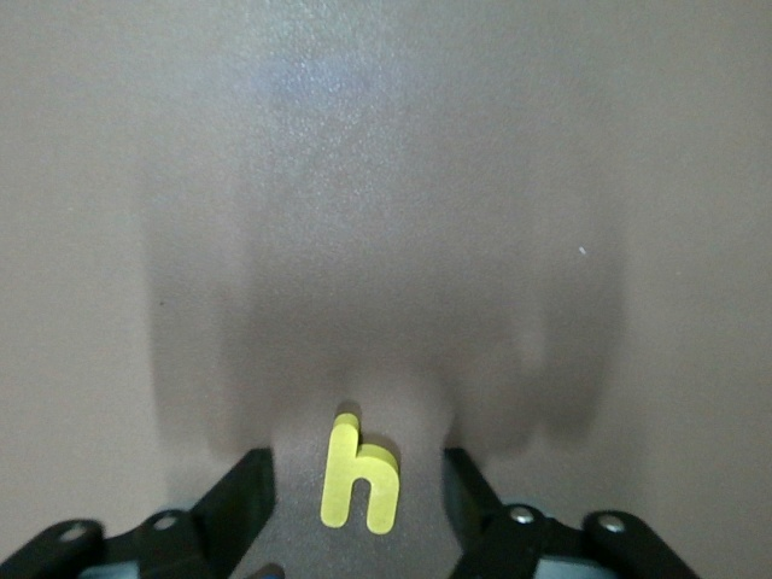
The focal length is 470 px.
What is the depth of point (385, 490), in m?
0.141
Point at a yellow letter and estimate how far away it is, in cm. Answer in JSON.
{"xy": [352, 461], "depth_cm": 14.0}
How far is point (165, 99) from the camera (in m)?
0.137
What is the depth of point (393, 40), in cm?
13.6
